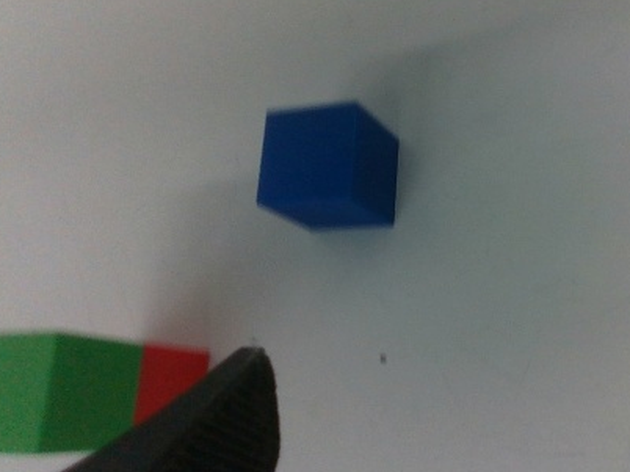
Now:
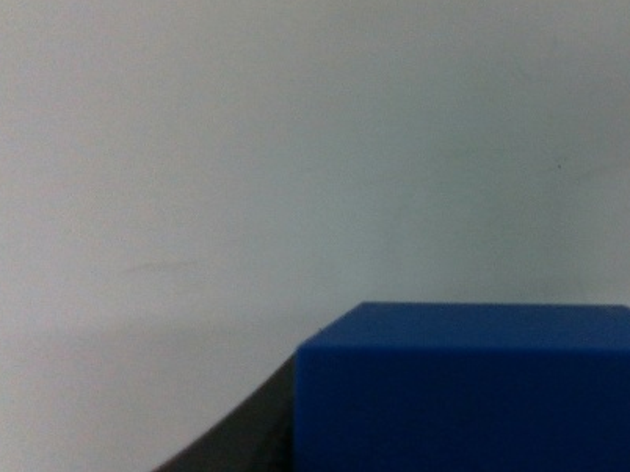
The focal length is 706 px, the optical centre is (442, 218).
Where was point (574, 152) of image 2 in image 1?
[422, 76]
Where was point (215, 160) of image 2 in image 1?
[274, 101]
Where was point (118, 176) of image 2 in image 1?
[239, 113]
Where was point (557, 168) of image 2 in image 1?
[414, 84]
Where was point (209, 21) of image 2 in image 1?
[275, 45]
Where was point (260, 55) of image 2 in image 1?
[294, 55]
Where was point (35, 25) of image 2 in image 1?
[213, 58]
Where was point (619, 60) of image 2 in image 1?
[443, 31]
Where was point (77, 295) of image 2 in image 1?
[221, 163]
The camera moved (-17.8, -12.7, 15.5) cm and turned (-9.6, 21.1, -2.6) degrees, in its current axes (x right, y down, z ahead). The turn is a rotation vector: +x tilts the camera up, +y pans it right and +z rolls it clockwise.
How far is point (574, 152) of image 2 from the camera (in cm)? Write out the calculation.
Match in image 1: (422, 76)
Lens distortion: small
Corrected for the turn = (422, 76) rotated by (9.6, -21.1, 2.6) degrees = (148, -79)
Parallax in x = 148 - 574 = -426 px
Pixels from centre = 148 - 442 = -294 px
Depth = (focal length · move right - pixels from centre · move ahead) / parallax = (706 · (-17.8) - (-294) · 15.5) / (-426) = (-12566.8 - (-4557)) / (-426) = -8009.8 / (-426) = 18.8 cm
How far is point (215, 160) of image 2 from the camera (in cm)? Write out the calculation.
Match in image 1: (274, 101)
Lens distortion: small
Corrected for the turn = (274, 101) rotated by (9.6, -21.1, 2.6) degrees = (-51, -77)
Parallax in x = -51 - 215 = -266 px
Pixels from centre = -51 - 442 = -493 px
Depth = (focal length · move right - pixels from centre · move ahead) / parallax = (706 · (-17.8) - (-493) · 15.5) / (-266) = (-12566.8 - (-7641.5)) / (-266) = -4925.3 / (-266) = 18.5 cm
